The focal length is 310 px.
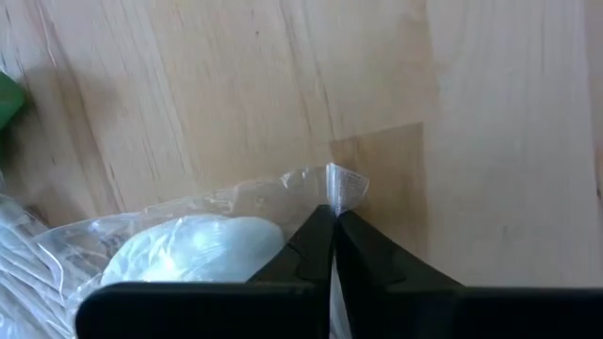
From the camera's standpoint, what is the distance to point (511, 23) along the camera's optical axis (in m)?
0.091

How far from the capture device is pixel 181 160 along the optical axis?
0.356 feet

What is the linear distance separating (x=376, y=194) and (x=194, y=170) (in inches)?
2.53

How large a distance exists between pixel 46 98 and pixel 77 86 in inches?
0.53

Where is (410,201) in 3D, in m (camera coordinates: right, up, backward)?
(0.037, -0.010, -0.105)

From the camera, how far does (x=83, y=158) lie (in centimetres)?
11.1

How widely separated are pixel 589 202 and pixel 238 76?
0.403 ft

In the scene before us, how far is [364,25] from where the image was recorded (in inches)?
3.76

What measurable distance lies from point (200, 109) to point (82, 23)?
5.0 centimetres

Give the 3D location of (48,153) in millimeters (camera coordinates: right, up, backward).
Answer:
(-94, 7, -112)

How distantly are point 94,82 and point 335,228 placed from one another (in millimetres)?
98

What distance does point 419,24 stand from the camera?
0.094 m

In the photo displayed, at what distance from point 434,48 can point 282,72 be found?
4.9 cm

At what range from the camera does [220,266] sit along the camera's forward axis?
0.328 feet

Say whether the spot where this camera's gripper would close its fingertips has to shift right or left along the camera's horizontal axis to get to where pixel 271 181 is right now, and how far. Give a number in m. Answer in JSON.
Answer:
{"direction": "left", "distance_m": 0.021}

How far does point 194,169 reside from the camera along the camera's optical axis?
0.354ft

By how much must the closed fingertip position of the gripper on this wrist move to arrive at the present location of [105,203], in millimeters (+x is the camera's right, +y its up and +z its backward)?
(-83, 7, -2)

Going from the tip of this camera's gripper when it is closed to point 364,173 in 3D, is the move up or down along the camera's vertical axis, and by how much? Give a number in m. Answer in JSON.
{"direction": "up", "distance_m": 0.019}

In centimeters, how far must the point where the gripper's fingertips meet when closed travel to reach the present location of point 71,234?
9.6

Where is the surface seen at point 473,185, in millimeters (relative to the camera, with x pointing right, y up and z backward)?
(57, -4, -102)

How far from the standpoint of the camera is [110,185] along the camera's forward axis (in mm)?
111

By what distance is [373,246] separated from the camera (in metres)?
0.074
